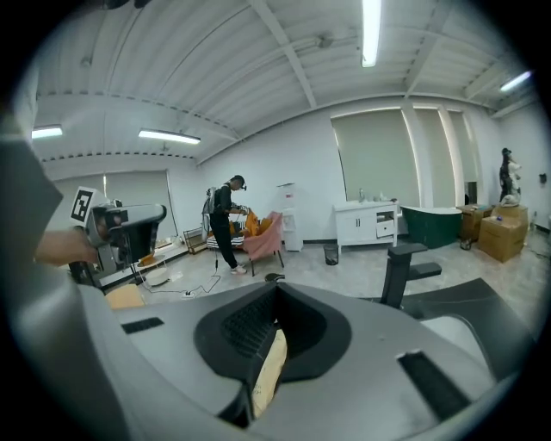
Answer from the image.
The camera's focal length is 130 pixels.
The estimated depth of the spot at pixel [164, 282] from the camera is one hundred eighty-seven centimetres.
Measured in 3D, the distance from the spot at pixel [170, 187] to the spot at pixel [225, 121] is two hundred fifty-three centimetres.
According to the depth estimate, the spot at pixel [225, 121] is two hundred thirty-three centimetres from the camera.
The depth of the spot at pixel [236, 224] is three hundred sixty-one centimetres.
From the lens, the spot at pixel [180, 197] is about three hundred forty-eight centimetres away.
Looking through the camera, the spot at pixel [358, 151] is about two hundred nine centimetres away.
